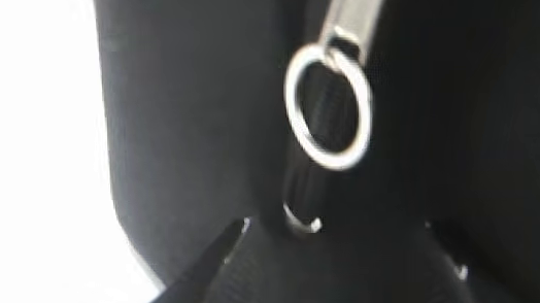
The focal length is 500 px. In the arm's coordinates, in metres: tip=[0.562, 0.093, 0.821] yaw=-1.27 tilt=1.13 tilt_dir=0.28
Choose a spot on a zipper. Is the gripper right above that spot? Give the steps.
Zipper: pixel (357, 0)
Spot straight below the gripper: (336, 266)
Error right in the picture ≈ 0.000 m
Error up in the picture ≈ 0.023 m
Picture right, in the arm's axes = (cos(yaw), sin(yaw)) = (cos(-1.27), sin(-1.27)) = (0.296, -0.955)
Picture up, in the arm's axes = (-sin(yaw), cos(yaw)) = (0.955, 0.296)
Move = error right · picture right + error up · picture up = 0.000 · (0.296, -0.955) + 0.023 · (0.955, 0.296) = (0.022, 0.007) m
Target = tip + move = (0.562, 0.093) + (0.022, 0.007) = (0.584, 0.100) m
Length of the move = √(0.022² + 0.007²) = 0.023 m
Lined up (within 0.02 m)? 0.023 ≥ 0.02, so no
